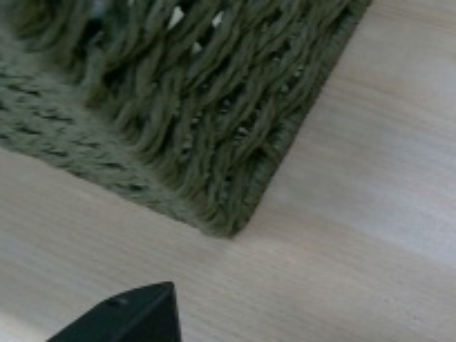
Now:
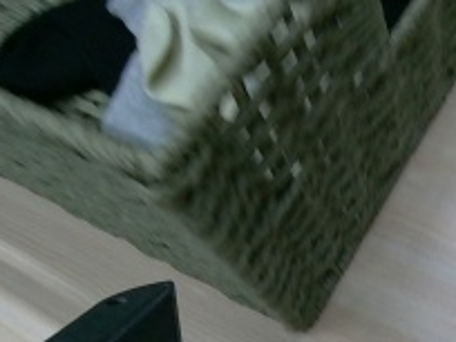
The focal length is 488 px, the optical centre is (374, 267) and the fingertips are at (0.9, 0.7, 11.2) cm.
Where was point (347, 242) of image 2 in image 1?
[285, 117]
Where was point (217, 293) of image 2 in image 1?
[113, 198]
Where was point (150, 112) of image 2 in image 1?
out of view
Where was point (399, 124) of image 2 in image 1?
out of view
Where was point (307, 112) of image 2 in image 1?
out of view
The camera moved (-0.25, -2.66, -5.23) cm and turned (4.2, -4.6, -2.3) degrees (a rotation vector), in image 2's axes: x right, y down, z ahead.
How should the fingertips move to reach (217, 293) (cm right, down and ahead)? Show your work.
Same point in image 1: (113, 198)
Lens distortion: small
With the camera's turn undone = (113, 198) rotated by (-4.2, 4.6, 2.3) degrees = (165, 227)
Shift in y = 227 − 293 = -66 px
Pixels from centre = 227 − 267 = -40 px
Depth = (focal length × move down − pixels from centre × move ahead) ÷ shift = (488 × (-2.66) − (-40) × (-5.23)) ÷ (-66) = (-1298.08 − 209.2) ÷ (-66) = -1507.28 ÷ (-66) = 22.8 cm
Right of the camera = (x − centre x) × depth ÷ focal length = (217 − 374) × 22.8 ÷ 488 = -7.3 cm
Down from the camera = (y − centre y) × depth ÷ focal length = (293 − 267) × 22.8 ÷ 488 = 1.2 cm
From the fingertips = (right, down, depth) − fingertips = (-7.3, 1.2, 22.8) − (0.9, 0.7, 11.2) = (-8.2, 0.5, 11.6) cm
If I closed now, would that point be between the fingertips? no
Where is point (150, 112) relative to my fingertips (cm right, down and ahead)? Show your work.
Same point in image 1: out of view, so can't triangulate
Depth ≈ 23.4 cm
Right of the camera = (x − centre x) × depth ÷ focal length = (150 − 374) × 23.4 ÷ 488 = -10.7 cm
Down from the camera = (y − centre y) × depth ÷ focal length = (112 − 267) × 23.4 ÷ 488 = -7.4 cm
From the fingertips = (right, down, depth) − fingertips = (-10.7, -7.4, 23.4) − (0.9, 0.7, 11.2) = (-11.6, -8.1, 12.2) cm
If I closed now, would that point be between the fingertips? no
